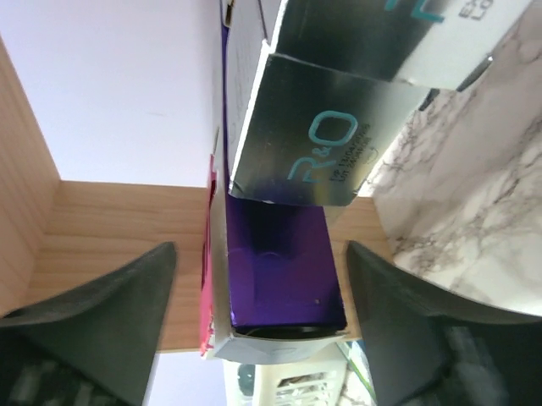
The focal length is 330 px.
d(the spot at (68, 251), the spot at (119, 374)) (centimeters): 31
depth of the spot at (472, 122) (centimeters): 32
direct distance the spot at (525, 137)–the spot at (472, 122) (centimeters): 6
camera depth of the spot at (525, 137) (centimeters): 27
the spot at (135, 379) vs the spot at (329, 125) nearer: spot at (329, 125)
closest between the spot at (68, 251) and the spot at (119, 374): spot at (119, 374)
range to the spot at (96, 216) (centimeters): 38
